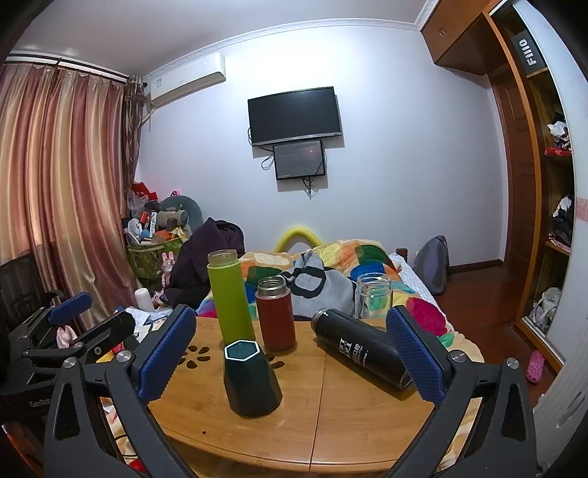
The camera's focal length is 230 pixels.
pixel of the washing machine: washing machine not visible
pixel x=261, y=224 distance from lens: 1.99m
